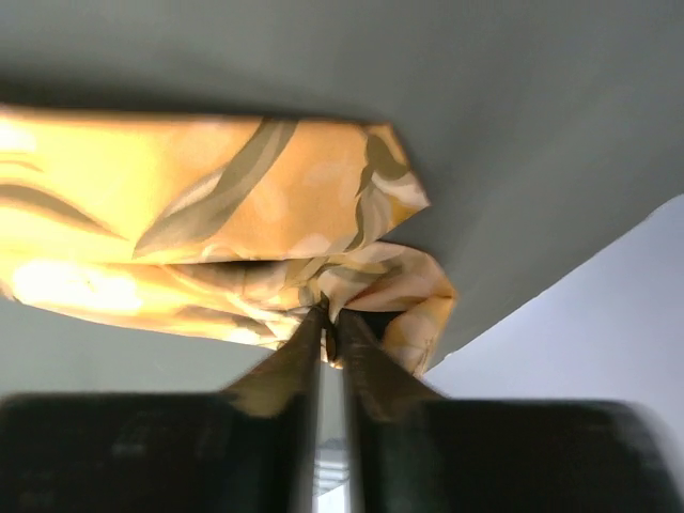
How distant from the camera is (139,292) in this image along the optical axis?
0.384 feet

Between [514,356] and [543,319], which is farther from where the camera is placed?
[514,356]

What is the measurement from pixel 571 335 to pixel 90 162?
0.571ft

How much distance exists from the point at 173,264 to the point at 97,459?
87mm

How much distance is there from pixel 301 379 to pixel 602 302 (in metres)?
0.121

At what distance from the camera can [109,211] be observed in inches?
3.76

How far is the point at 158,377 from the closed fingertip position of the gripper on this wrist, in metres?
0.095

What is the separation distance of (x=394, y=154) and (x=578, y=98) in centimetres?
4.1

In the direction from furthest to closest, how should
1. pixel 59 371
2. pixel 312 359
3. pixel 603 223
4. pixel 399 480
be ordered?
pixel 59 371
pixel 603 223
pixel 312 359
pixel 399 480

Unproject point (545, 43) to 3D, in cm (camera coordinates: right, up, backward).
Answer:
(4.0, 4.2, -8.0)

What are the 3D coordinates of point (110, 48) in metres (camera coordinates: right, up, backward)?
(-0.044, 0.040, -0.079)

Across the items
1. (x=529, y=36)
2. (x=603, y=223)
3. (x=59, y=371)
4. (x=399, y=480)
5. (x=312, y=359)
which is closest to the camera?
(x=399, y=480)

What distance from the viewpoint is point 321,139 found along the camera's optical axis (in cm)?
9.2

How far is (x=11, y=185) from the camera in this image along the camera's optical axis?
0.091 m

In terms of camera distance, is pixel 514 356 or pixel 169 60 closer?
pixel 169 60

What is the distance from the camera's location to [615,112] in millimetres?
92

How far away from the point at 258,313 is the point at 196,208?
44 millimetres

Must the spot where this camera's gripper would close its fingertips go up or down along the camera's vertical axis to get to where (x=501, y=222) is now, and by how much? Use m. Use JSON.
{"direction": "up", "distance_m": 0.031}

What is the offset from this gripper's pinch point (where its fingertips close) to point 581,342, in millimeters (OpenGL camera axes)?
(103, -14, -22)

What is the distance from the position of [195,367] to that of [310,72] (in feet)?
0.465

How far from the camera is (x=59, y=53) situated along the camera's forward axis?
0.263 feet

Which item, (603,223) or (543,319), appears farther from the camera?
(543,319)

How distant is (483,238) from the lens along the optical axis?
0.404 feet

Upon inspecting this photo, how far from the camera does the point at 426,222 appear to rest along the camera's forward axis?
0.384 ft

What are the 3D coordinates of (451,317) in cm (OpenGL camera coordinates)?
(4.1, -2.2, -15.6)

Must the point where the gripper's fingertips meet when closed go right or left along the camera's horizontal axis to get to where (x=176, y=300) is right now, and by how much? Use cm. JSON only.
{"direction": "left", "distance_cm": 4.4}

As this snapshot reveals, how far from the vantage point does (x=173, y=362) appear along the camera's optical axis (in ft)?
0.587
